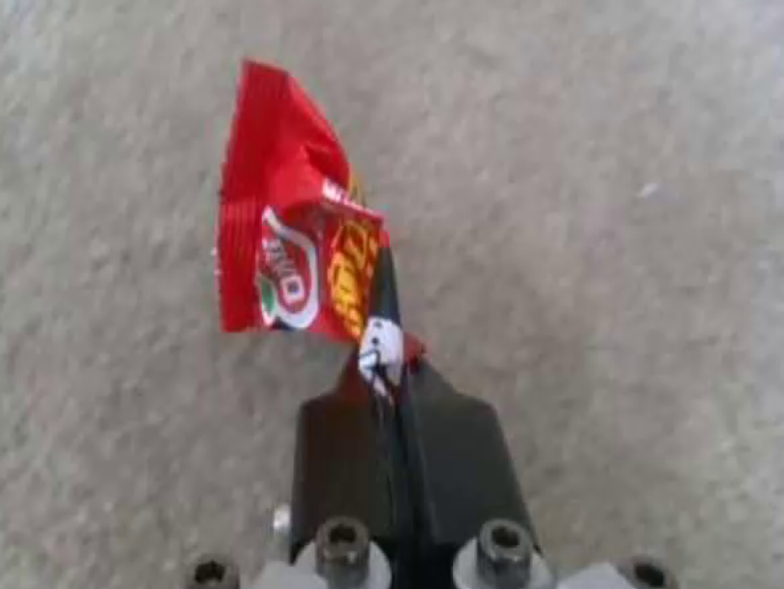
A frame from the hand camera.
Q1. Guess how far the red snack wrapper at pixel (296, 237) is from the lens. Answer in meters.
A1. 0.128

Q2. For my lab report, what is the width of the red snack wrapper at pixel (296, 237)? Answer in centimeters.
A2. 2.9

